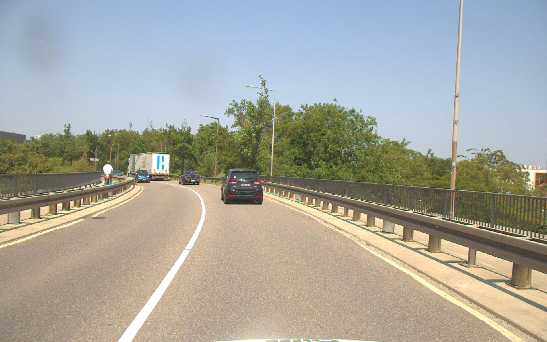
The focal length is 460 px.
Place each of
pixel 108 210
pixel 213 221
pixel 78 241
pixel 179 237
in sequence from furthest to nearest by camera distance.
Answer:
pixel 108 210
pixel 213 221
pixel 179 237
pixel 78 241

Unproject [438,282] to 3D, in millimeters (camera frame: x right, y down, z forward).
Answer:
(2228, 1513, 6406)

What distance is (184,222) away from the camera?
13.7 metres

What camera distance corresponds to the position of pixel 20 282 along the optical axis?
6.21m

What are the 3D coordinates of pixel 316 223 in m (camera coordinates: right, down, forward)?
(1.13, 1.54, 13.47)

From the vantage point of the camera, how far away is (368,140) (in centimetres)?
4563

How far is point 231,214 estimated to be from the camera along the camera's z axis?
53.3 feet

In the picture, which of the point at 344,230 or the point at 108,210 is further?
the point at 108,210

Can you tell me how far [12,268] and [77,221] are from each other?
22.7 feet

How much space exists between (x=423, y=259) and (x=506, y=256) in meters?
2.08

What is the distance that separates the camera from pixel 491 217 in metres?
11.6

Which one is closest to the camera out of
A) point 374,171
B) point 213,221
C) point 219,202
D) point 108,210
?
point 213,221

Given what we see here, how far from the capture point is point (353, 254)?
8.62 m

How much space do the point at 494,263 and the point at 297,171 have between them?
3398 cm

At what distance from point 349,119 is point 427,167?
1061 centimetres

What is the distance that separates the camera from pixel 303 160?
48200 millimetres

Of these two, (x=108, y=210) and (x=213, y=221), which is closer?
(x=213, y=221)

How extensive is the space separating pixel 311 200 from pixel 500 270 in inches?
537

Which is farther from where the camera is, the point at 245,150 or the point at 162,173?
the point at 162,173

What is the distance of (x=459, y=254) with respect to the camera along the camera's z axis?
8.24m

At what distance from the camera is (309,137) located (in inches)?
1709

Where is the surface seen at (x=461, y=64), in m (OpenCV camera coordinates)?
(5.68, -3.07, 14.23)

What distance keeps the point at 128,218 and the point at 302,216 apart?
5712mm
